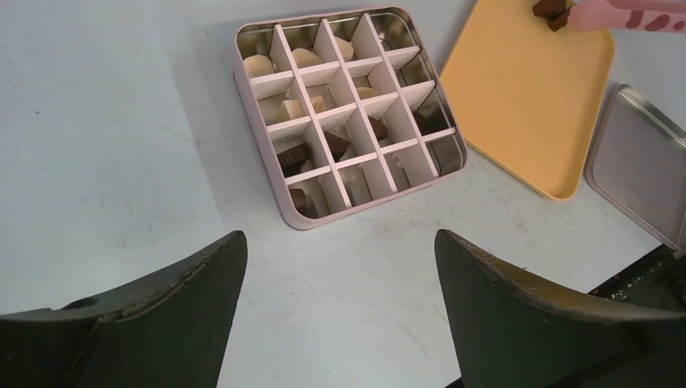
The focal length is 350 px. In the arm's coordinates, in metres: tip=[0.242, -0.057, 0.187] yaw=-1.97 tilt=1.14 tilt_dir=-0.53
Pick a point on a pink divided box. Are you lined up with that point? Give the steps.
Pink divided box: pixel (374, 76)
Spot straight below the gripper: (288, 258)
Gap right in the picture ~ 0.080 m
Gap up in the picture ~ 0.184 m
Picture right, in the arm's axes = (cos(yaw), sin(yaw)) = (cos(-1.97), sin(-1.97)) = (-0.389, -0.921)
Picture up, in the arm's axes = (-sin(yaw), cos(yaw)) = (0.921, -0.389)
Move = gap right * picture right + gap up * picture up = 0.080 * (-0.389, -0.921) + 0.184 * (0.921, -0.389) = (0.138, -0.145) m
Goal = tip + move = (0.242, -0.057) + (0.138, -0.145) = (0.380, -0.202) m
Distance to move = sqrt(0.138**2 + (-0.145)**2) = 0.200 m
Lined up (within 0.02 m)? 0.200 >= 0.02, so no
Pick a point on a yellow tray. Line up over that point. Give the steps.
Yellow tray: pixel (525, 74)
Spot straight below the gripper: (288, 258)
Gap right in the picture ~ 0.306 m
Gap up in the picture ~ 0.243 m
Picture right, in the arm's axes = (cos(yaw), sin(yaw)) = (cos(-1.97), sin(-1.97)) = (-0.389, -0.921)
Picture up, in the arm's axes = (-sin(yaw), cos(yaw)) = (0.921, -0.389)
Move = gap right * picture right + gap up * picture up = 0.306 * (-0.389, -0.921) + 0.243 * (0.921, -0.389) = (0.105, -0.376) m
Goal = tip + move = (0.242, -0.057) + (0.105, -0.376) = (0.347, -0.433) m
Distance to move = sqrt(0.105**2 + (-0.376)**2) = 0.390 m
Lined up before the move (within 0.02 m)? 0.390 >= 0.02, so no
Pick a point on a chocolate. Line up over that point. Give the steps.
Chocolate: pixel (294, 157)
Spot straight below the gripper: (288, 258)
Gap right in the picture ~ 0.000 m
Gap up in the picture ~ 0.090 m
Picture right, in the arm's axes = (cos(yaw), sin(yaw)) = (cos(-1.97), sin(-1.97)) = (-0.389, -0.921)
Picture up, in the arm's axes = (-sin(yaw), cos(yaw)) = (0.921, -0.389)
Move = gap right * picture right + gap up * picture up = 0.000 * (-0.389, -0.921) + 0.090 * (0.921, -0.389) = (0.083, -0.035) m
Goal = tip + move = (0.242, -0.057) + (0.083, -0.035) = (0.325, -0.092) m
Distance to move = sqrt(0.083**2 + (-0.035)**2) = 0.090 m
Lined up before the move (within 0.02 m)? 0.090 >= 0.02, so no
